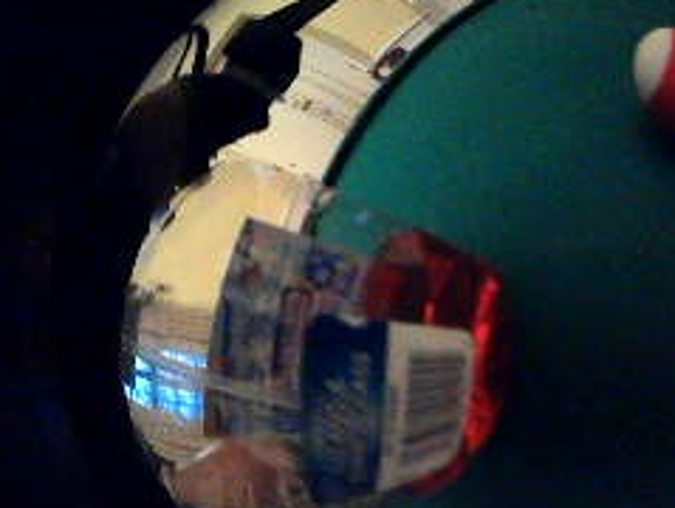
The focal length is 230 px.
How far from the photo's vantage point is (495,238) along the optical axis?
10.9cm

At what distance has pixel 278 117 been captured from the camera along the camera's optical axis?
9.407 ft

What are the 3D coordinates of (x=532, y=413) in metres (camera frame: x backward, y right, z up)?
(-0.058, 0.077, -0.072)

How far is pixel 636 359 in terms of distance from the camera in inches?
0.88

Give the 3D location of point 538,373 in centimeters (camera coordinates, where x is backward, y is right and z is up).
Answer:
(-6.2, 8.1, -5.3)

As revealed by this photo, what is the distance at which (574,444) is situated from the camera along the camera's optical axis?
0.033 m

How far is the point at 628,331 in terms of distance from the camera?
0.029 m

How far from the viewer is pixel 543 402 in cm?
5.5

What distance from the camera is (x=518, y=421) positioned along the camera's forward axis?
62mm

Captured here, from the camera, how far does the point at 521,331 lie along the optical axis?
0.254ft

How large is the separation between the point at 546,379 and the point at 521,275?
0.177 feet

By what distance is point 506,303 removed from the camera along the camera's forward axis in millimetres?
90

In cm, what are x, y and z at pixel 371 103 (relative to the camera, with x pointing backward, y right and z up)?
(-60.7, 5.2, 44.5)

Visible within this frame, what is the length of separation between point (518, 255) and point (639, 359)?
0.080m
